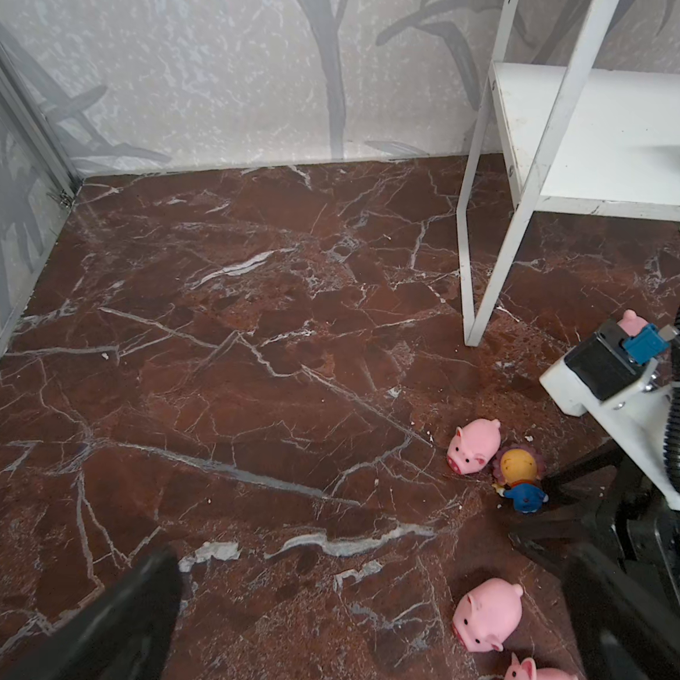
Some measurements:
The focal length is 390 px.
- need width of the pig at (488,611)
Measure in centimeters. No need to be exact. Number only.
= 4
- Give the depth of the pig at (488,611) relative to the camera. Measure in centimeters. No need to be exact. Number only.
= 25
